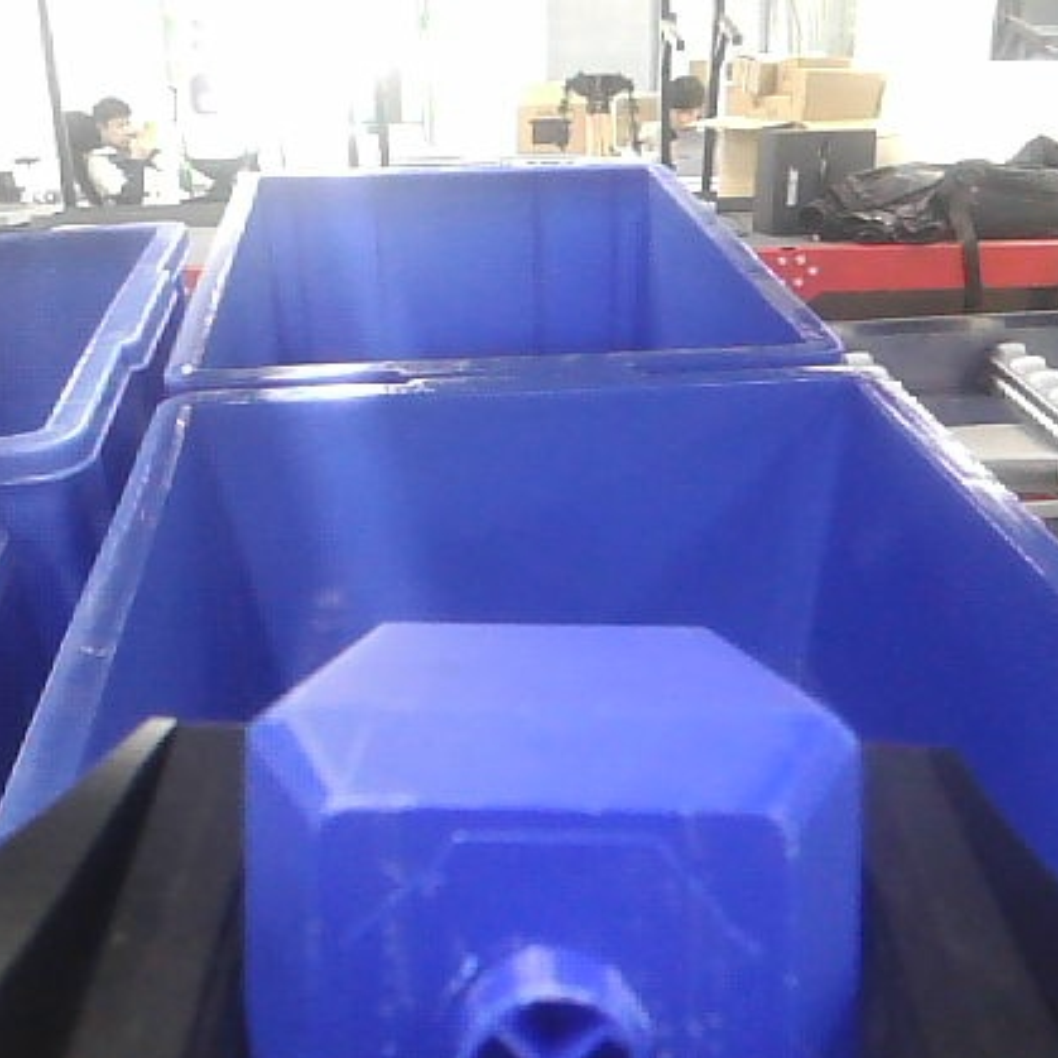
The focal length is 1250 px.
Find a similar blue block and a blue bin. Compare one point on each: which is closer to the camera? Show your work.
Similar blue block: at (554, 857), depth ≈ 7.7 cm
Blue bin: at (392, 276), depth ≈ 100.1 cm
Compare the depths: 7.7 < 100.1
Closer: similar blue block
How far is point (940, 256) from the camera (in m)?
2.432
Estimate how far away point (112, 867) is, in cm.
9.1
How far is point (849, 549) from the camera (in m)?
0.622
